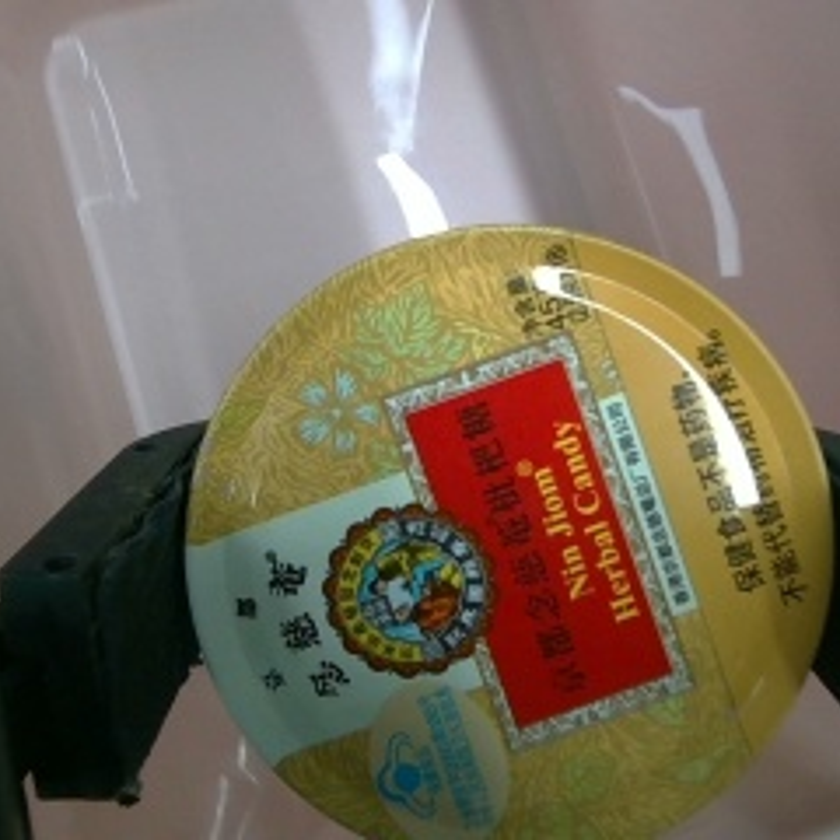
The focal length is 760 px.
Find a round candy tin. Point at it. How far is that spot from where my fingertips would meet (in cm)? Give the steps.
Where the fingertips would meet: at (485, 463), depth ≈ 11.2 cm
Round candy tin: at (505, 544), depth ≈ 7.9 cm
Ahead = object depth - fingertip depth = 7.9 - 11.2 = -3.3 cm
Right of the fingertips ≈ -0.1 cm
Down from the fingertips ≈ 0.6 cm
Total distance = √(ahead² + right² + down²) = √((-3.3)² + (-0.1)² + 0.6²) = 3.4 cm
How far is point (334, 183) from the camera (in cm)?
22.2
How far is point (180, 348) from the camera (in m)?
0.212
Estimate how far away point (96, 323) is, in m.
0.210
